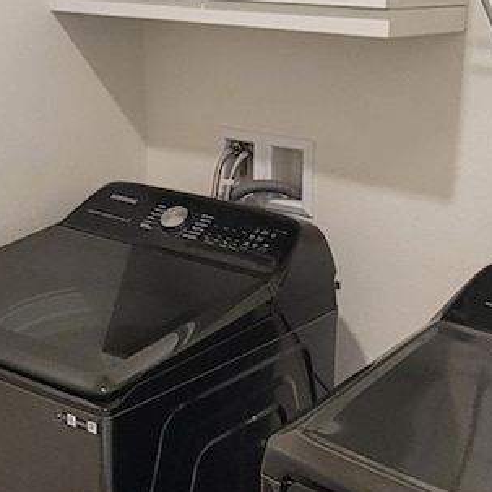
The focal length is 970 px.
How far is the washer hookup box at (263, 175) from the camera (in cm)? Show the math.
Edge pixels: (213, 174), (313, 174)
Physical size ≈ 21.6 cm
Size in pixels = 313 − 213 = 100 px
Distance from the camera = focal length × physical size / size in pixels = 970 × 21.6 / 100 = 209.5 cm
